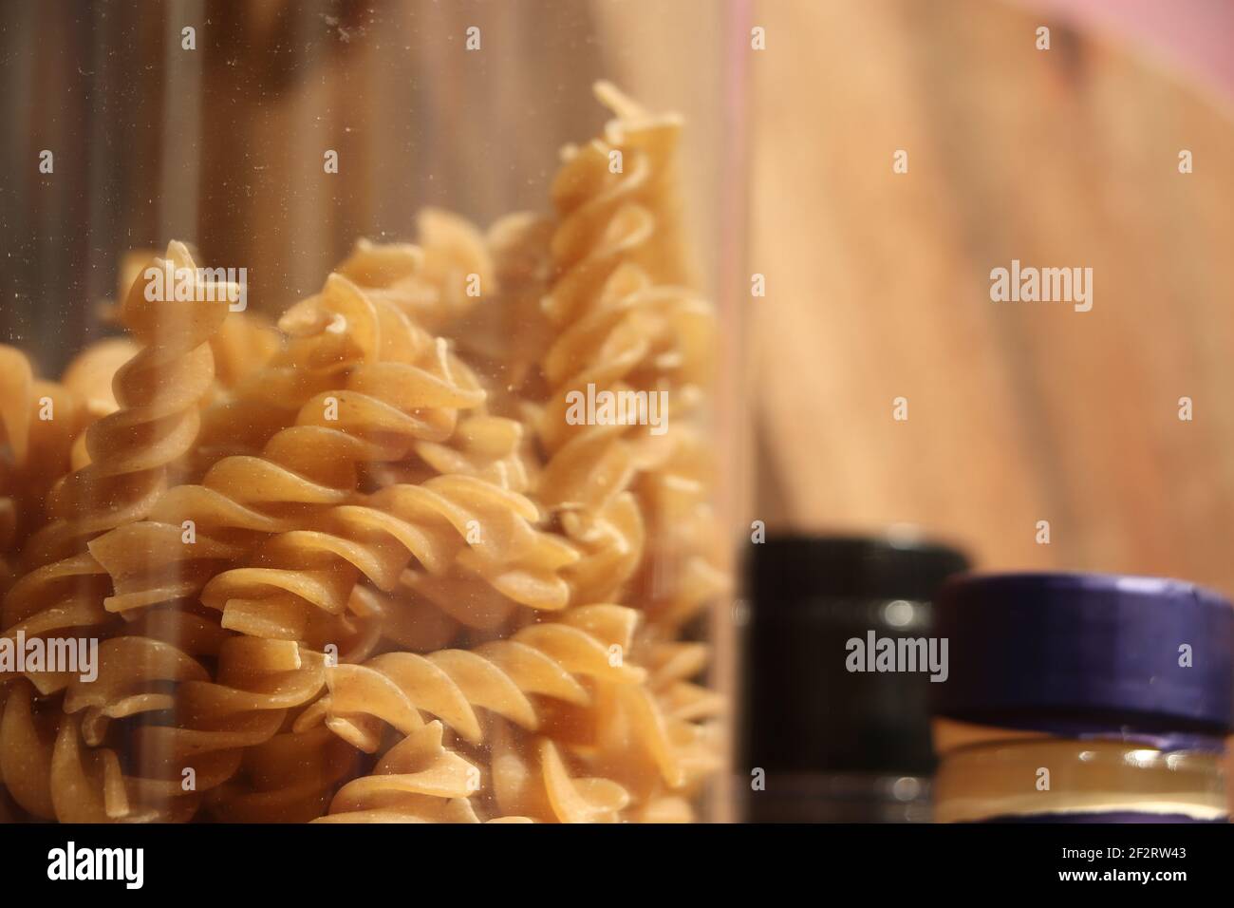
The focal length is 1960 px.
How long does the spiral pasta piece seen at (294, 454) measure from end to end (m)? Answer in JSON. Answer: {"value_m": 0.040}
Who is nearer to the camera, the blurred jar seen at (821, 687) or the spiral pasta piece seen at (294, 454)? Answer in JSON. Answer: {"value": "spiral pasta piece"}
